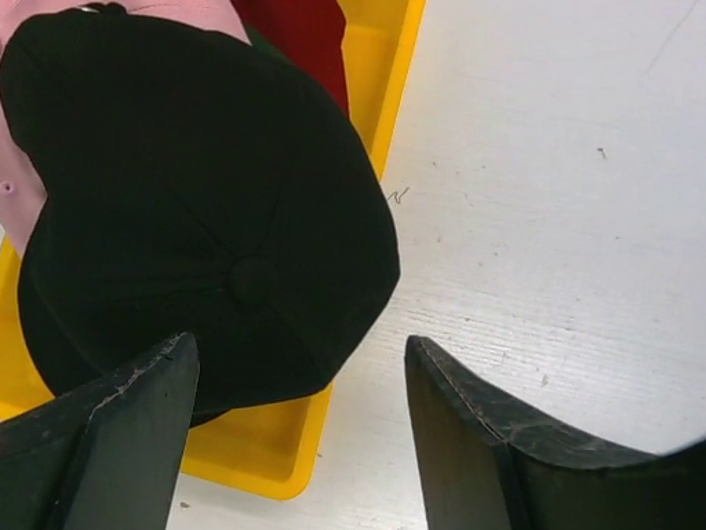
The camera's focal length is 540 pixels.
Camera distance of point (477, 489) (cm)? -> Close to 8.1 cm.
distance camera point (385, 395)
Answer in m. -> Estimated at 0.397 m.
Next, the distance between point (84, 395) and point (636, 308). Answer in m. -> About 0.401 m apart.
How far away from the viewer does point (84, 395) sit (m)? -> It's 0.096 m away.
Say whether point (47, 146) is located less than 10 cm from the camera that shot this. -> no
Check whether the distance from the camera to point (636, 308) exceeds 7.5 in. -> yes
